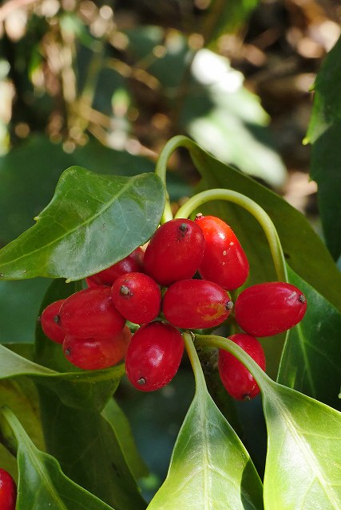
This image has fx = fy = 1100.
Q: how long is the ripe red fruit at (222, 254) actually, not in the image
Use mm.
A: It's about 17 mm long.
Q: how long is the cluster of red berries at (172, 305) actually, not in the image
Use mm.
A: It's about 53 mm long.
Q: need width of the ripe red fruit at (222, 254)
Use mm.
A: Just about 10 mm.
